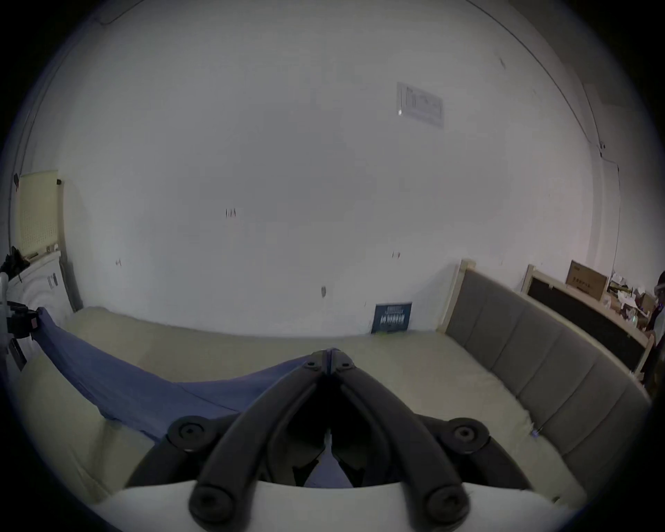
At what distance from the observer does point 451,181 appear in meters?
0.681

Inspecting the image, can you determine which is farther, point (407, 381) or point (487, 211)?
point (487, 211)

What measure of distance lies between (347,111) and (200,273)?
31.63 inches

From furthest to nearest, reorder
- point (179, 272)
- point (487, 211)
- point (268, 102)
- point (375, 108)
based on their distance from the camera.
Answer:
point (487, 211), point (179, 272), point (375, 108), point (268, 102)

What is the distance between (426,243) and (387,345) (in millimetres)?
443

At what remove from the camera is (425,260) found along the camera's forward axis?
0.778 m

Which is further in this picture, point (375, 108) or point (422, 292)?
point (422, 292)

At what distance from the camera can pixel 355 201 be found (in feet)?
2.160

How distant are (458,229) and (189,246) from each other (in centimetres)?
111.2

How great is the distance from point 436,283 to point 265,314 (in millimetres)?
764

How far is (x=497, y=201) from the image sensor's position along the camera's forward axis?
0.745 meters

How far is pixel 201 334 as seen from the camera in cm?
64.9

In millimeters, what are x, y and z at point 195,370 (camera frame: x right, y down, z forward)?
(-436, 332, 470)

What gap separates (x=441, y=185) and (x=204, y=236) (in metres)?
0.934

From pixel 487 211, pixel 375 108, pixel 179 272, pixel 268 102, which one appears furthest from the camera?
pixel 487 211

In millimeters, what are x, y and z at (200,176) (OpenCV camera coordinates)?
(-459, -313, 534)

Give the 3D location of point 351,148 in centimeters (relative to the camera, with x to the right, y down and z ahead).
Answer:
(6.4, -40.3, 59.3)

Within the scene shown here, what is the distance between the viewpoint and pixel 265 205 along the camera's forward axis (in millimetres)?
614

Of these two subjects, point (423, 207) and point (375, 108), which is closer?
point (375, 108)

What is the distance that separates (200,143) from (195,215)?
0.263 metres

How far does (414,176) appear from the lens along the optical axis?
65.6cm

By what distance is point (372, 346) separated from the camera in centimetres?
70.5

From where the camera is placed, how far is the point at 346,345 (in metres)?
0.707
